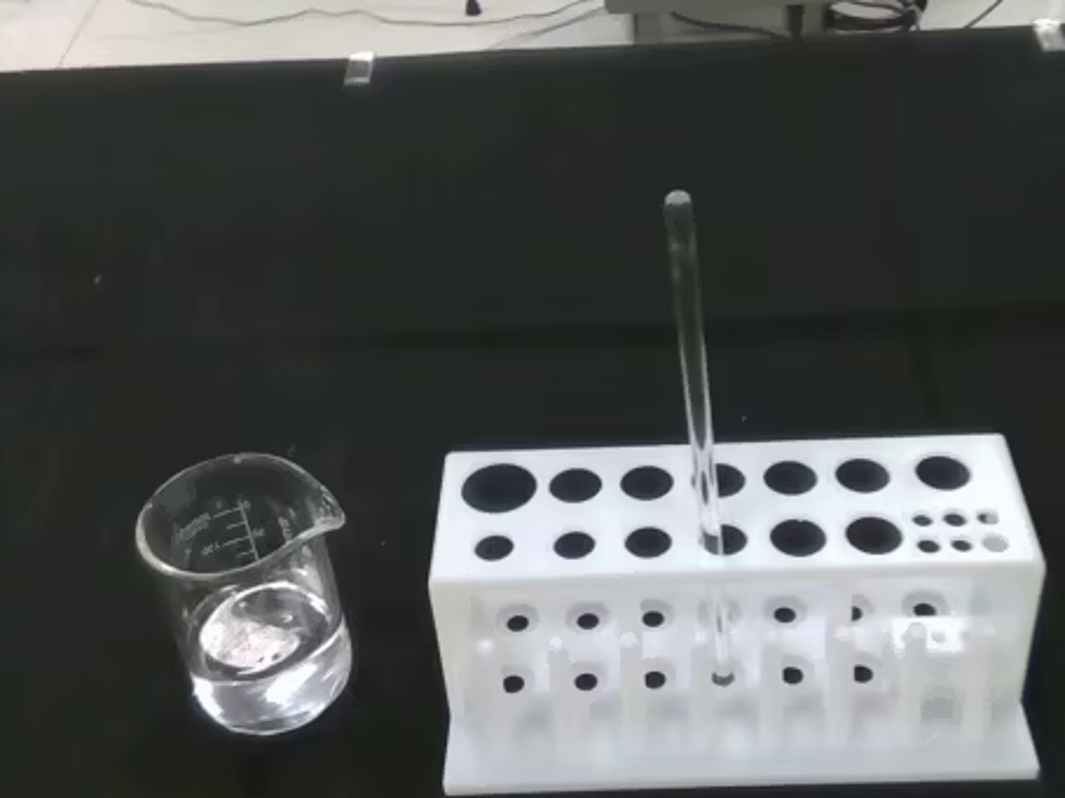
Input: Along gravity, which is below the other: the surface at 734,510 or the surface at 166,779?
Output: The surface at 166,779.
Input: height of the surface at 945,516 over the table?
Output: 0.087 metres.
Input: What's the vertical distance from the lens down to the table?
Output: 0.488 metres.
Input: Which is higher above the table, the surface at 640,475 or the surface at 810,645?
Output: The surface at 640,475.
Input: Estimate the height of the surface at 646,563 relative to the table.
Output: 0.090 metres.
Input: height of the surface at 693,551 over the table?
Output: 0.088 metres.
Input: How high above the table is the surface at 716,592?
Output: 0.075 metres.
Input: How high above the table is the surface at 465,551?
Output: 0.089 metres.
